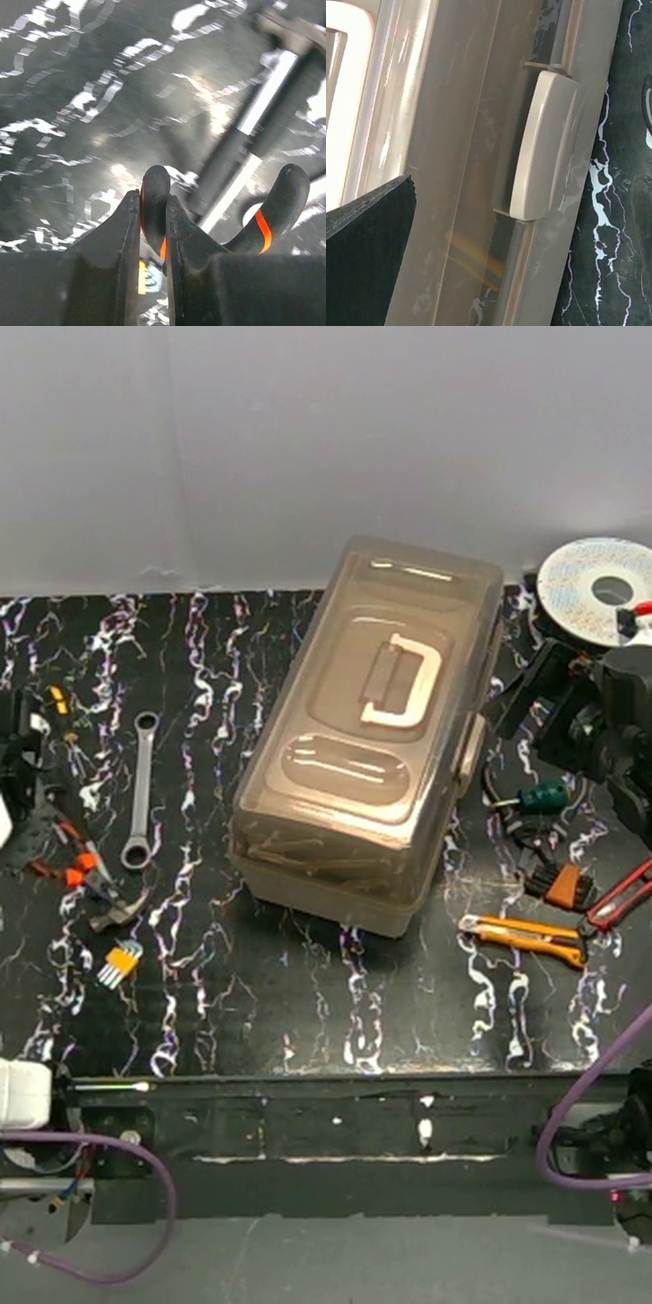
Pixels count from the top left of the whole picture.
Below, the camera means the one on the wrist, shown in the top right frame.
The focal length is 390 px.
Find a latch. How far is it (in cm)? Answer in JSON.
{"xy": [540, 143], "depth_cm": 22.3}
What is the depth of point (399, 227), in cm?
13.2
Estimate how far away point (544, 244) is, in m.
0.278
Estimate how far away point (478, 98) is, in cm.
21.9
